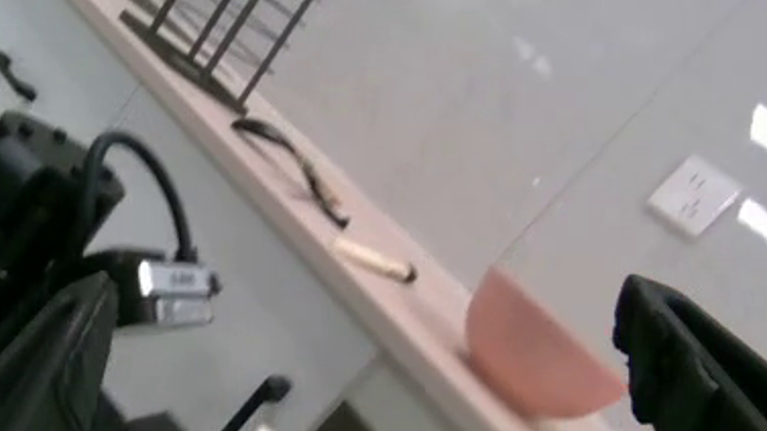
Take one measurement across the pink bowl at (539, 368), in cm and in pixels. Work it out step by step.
True size ~ 11.8 cm
Endpoints: (470, 306), (588, 413)
Size in pixels = sqrt((588 - 470)**2 + (413 - 306)**2) = 159 px
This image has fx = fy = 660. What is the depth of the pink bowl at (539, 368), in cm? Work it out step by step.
Depth = focal length * true size / size in pixels = 660 * 11.8 / 159 = 49.0 cm
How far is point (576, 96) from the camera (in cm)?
104.5
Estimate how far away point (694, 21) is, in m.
0.966
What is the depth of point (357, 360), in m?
0.477
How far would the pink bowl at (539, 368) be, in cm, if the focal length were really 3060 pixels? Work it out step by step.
Depth = focal length * true size / size in pixels = 3060 * 11.8 / 159 = 227.1 cm
